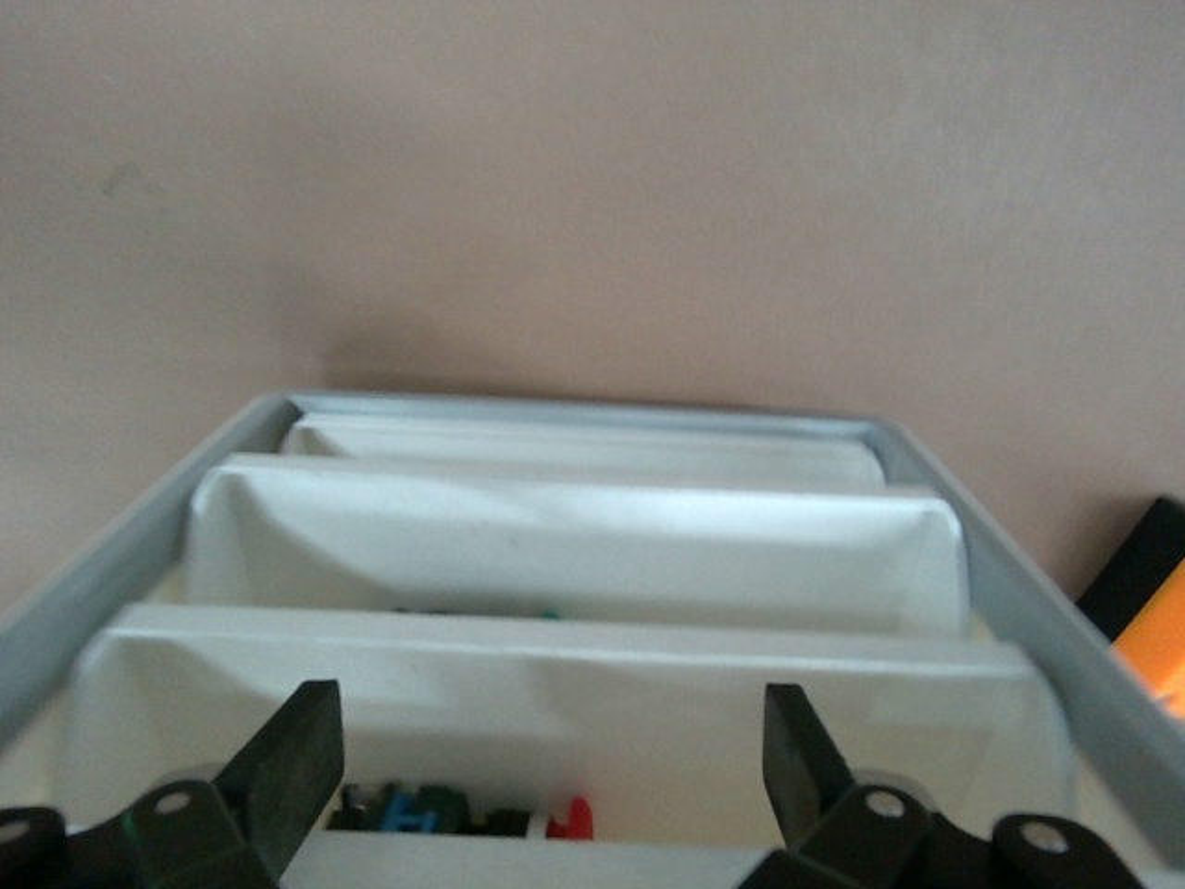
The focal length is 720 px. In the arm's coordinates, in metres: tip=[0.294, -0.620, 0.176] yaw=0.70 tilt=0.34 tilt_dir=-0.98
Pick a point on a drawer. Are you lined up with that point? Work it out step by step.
Drawer: pixel (556, 695)
Where the gripper would land: (562, 650)
Gap right in the image ≈ -0.002 m
Gap up in the image ≈ -0.017 m
Image right, in the arm's axes = (cos(yaw), sin(yaw)) = (cos(0.70), sin(0.70)) = (0.765, 0.644)
Image up, in the arm's axes = (-sin(yaw), cos(yaw)) = (-0.644, 0.765)
Move = gap right × image right + gap up × image up = -0.002 × (0.765, 0.644) + (-0.017) × (-0.644, 0.765) = (0.009, -0.014) m
Goal = tip + move = (0.294, -0.620) + (0.009, -0.014) = (0.303, -0.634) m
Length of the move = √(0.009² + (-0.014)²) = 0.017 m
Lined up (within 0.02 m)? 0.017 < 0.02, so yes
